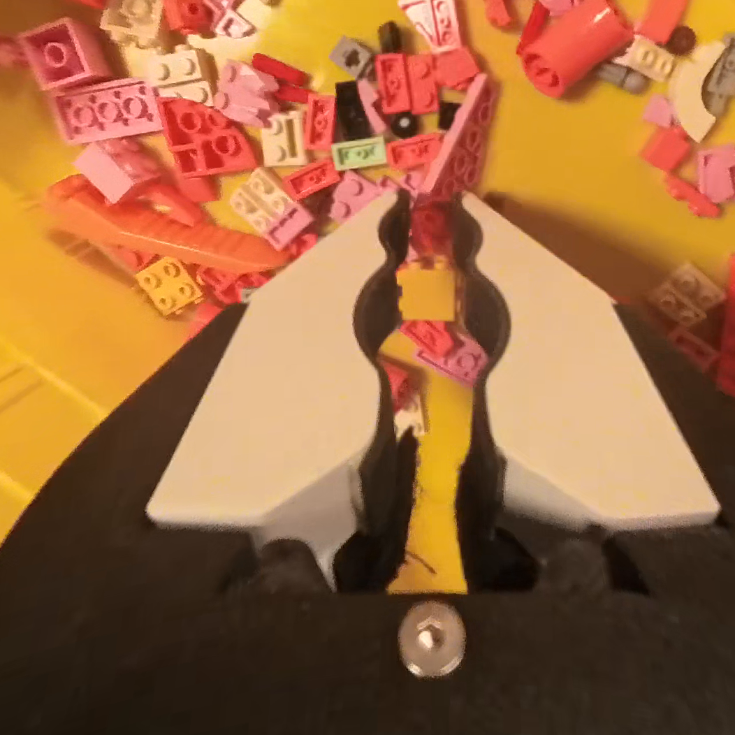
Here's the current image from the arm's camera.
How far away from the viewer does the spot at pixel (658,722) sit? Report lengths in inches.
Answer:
approx. 1.9 inches
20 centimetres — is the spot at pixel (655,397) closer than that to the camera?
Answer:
yes
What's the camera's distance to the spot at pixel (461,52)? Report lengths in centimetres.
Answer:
approx. 13.7 centimetres
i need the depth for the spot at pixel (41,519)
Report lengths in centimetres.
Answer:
approx. 7.3 centimetres
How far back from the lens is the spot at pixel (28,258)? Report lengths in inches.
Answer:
approx. 7.0 inches
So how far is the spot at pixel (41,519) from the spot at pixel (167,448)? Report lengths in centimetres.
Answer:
approx. 1.4 centimetres
